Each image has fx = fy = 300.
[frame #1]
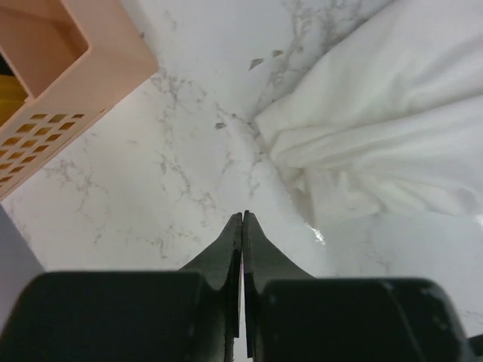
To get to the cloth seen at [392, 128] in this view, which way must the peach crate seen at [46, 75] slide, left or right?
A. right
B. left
A.
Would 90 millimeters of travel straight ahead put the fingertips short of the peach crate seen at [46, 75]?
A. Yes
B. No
A.
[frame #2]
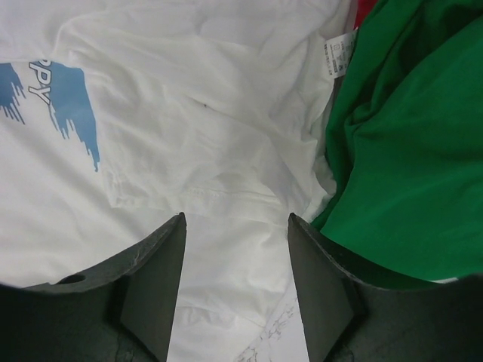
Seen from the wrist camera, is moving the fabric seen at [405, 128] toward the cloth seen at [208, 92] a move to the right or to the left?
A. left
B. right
A.
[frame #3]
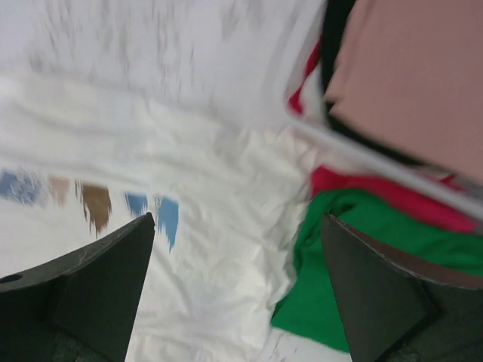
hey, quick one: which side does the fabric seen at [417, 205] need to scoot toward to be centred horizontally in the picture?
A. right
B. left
B.
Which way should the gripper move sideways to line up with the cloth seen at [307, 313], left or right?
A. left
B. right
B.
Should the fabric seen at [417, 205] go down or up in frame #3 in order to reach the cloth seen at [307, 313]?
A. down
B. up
A.
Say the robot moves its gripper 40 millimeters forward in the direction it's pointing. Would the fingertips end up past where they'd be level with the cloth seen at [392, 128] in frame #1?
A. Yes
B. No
B.
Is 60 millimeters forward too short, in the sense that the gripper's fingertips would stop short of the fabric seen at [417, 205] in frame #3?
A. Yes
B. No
A.
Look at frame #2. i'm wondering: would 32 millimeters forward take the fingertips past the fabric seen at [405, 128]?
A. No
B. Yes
A.
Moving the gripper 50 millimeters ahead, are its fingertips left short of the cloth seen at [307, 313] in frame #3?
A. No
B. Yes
A.
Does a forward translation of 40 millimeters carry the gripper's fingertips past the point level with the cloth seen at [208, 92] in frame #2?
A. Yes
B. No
B.
